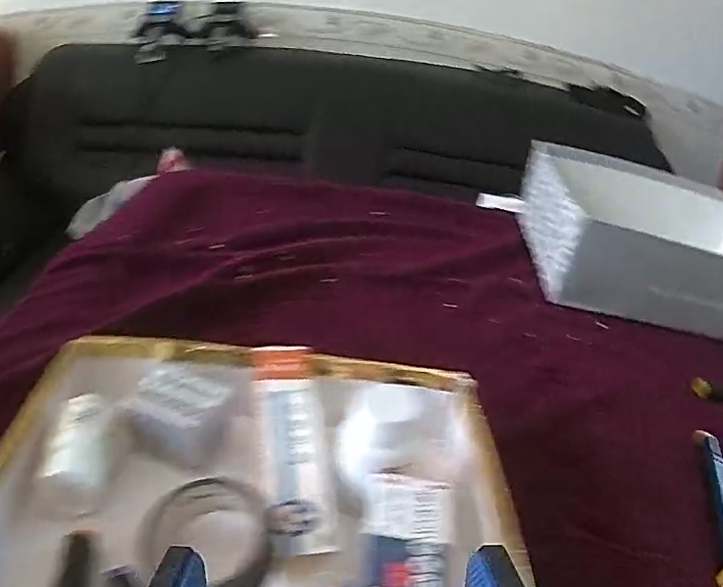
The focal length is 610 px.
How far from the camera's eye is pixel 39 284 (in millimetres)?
431

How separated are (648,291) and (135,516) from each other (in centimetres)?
47.4

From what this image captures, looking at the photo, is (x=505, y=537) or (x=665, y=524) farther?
(x=665, y=524)

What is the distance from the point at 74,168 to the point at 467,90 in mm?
1028

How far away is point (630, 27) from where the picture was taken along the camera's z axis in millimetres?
1610

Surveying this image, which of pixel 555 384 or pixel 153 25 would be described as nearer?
pixel 555 384

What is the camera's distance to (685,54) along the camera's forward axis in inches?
64.42

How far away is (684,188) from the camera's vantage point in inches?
25.54

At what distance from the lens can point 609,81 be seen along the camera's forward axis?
1.683 meters

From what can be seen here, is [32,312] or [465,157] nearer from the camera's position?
[32,312]

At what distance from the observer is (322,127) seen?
1460 millimetres

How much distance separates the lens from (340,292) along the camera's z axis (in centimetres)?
49.3

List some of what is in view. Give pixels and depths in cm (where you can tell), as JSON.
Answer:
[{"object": "dark label", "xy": [407, 552], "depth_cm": 22.5}, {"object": "white bottle", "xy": [73, 444], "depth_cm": 25.2}, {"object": "maroon-covered worktop", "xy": [289, 257], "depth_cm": 52.4}, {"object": "black sofa", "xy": [289, 125], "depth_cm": 146.4}, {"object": "small grey box", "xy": [181, 400], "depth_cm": 28.8}, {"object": "gold-rimmed tray", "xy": [500, 493]}]

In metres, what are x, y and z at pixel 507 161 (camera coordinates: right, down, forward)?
(0.380, -0.356, 1.537)

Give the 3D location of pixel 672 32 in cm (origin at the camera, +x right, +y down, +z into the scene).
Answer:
(97.0, -86.9, 160.9)

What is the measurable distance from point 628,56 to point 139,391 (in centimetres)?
183.7

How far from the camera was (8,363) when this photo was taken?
0.330 metres

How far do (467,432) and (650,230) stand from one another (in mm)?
487
